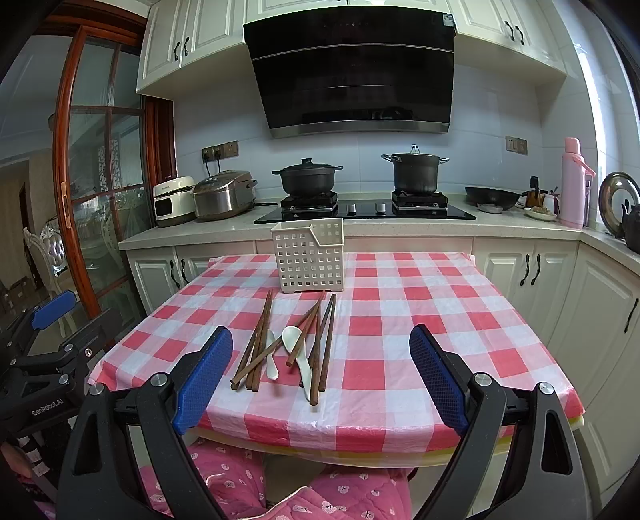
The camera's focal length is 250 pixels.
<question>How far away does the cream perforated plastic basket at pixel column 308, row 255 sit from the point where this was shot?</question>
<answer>51.5 cm</answer>
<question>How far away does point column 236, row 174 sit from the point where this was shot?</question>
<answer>107.5 cm</answer>
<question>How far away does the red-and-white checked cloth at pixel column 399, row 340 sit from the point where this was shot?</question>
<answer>36.8 cm</answer>
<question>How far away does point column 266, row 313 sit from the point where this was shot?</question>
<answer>46.3 cm</answer>
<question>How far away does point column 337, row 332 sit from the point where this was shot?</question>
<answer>40.5 cm</answer>
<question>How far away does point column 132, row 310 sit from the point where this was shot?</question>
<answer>122.5 cm</answer>
